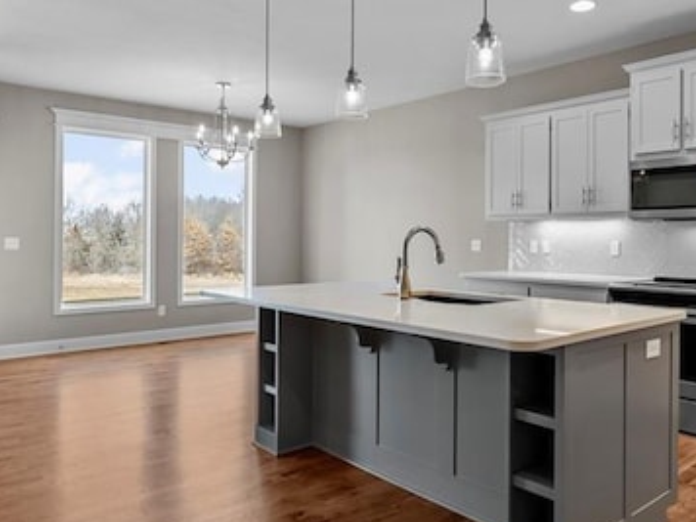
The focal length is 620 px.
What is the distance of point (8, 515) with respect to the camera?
3024mm

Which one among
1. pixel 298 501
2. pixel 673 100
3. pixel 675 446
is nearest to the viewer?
pixel 675 446

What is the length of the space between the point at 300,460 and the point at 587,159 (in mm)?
2982

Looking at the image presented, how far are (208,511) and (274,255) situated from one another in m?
5.62

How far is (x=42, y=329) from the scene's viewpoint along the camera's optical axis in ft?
22.7

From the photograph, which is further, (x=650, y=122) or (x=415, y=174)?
(x=415, y=174)

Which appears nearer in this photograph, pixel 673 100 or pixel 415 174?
pixel 673 100

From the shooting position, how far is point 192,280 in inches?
309

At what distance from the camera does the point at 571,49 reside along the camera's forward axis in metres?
4.77

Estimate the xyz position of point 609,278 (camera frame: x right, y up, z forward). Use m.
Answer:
(2.04, -0.14, 4.64)

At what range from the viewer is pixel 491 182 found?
5407 mm

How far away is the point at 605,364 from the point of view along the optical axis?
221cm

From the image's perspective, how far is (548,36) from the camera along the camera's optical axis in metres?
4.47

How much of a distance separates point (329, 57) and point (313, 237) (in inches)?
137

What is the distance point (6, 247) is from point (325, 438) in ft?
14.9

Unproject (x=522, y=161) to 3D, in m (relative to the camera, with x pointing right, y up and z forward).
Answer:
(1.48, 0.84, 5.09)

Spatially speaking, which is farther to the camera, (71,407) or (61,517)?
(71,407)

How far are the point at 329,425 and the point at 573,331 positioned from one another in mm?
1961

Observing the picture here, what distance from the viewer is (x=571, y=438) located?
2.10 meters

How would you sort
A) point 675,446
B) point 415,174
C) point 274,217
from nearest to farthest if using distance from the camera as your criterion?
point 675,446 < point 415,174 < point 274,217

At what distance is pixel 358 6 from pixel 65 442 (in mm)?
3236

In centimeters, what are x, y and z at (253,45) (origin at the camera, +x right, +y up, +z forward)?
(-72, 170, 502)

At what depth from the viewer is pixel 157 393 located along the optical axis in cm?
515
